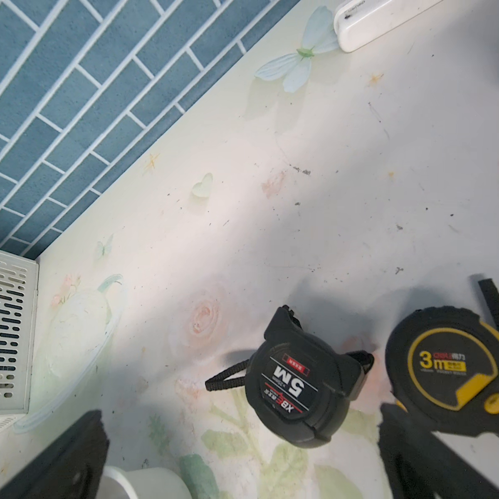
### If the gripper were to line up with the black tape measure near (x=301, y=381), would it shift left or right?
right

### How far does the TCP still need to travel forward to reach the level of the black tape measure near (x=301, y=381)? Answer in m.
0.066 m

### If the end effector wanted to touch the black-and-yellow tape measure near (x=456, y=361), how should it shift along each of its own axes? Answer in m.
0.117 m to the right, 0.024 m down, 0.049 m forward

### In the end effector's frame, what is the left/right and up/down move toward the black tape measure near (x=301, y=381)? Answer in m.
0.041 m to the right, 0.058 m down

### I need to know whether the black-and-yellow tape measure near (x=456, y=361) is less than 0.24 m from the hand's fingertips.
yes

